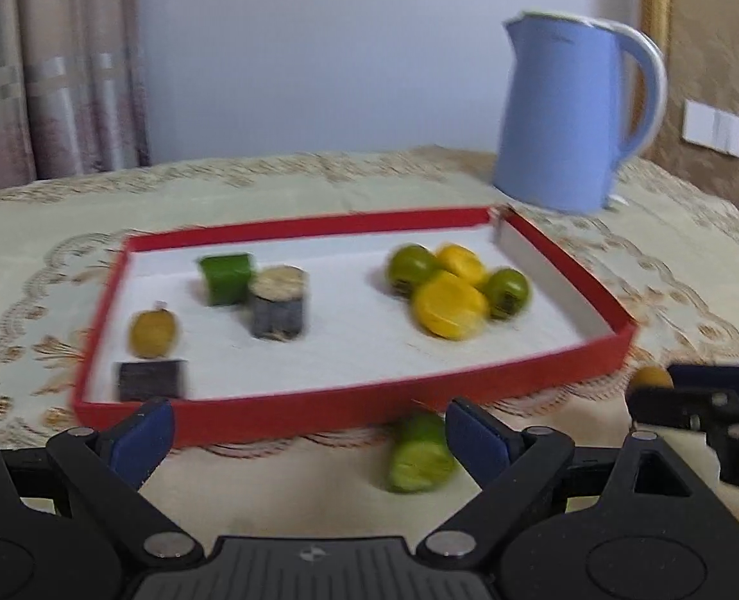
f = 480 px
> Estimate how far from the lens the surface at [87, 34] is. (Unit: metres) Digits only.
0.826
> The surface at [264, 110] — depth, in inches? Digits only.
47.0
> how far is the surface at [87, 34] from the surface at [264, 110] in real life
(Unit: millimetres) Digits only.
515
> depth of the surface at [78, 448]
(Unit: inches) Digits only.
3.4
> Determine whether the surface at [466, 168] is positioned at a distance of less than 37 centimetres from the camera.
no
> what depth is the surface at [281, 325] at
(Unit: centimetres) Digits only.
27.9
